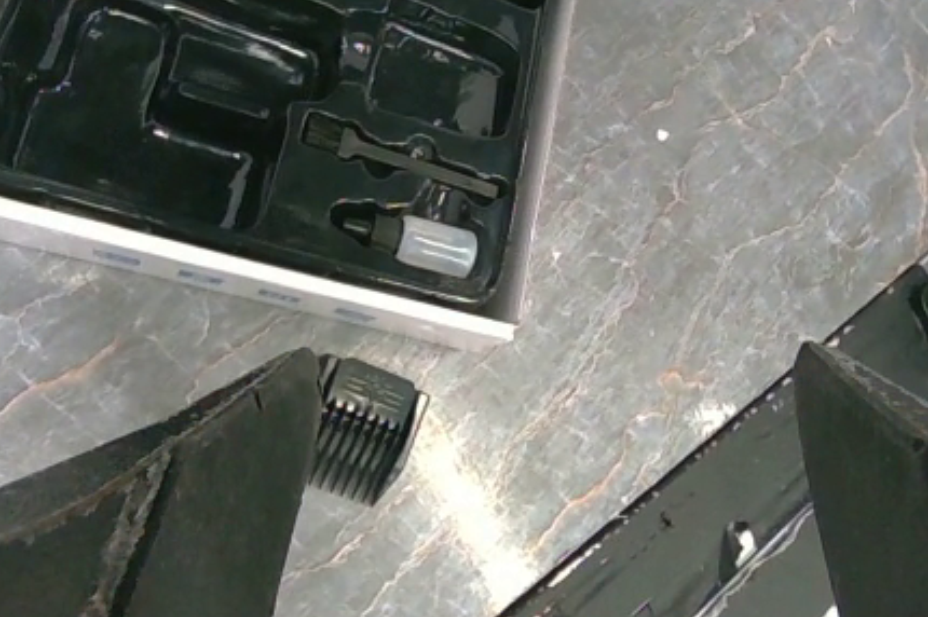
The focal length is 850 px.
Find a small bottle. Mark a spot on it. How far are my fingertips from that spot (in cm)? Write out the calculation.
Where the fingertips would meet: pixel (555, 357), depth ≈ 14.9 cm
Small bottle: pixel (430, 247), depth ≈ 33.1 cm
Forward = object depth - fingertip depth = 33.1 - 14.9 = 18.2 cm
Right of the fingertips ≈ -5.1 cm
Down from the fingertips ≈ -2.0 cm
Straight-line distance = √(forward² + right² + down²) = √(18.2² + (-5.1)² + (-2.0)²) = 19.0 cm
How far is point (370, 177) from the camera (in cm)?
32.9
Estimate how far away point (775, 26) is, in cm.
52.4
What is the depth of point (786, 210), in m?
0.499
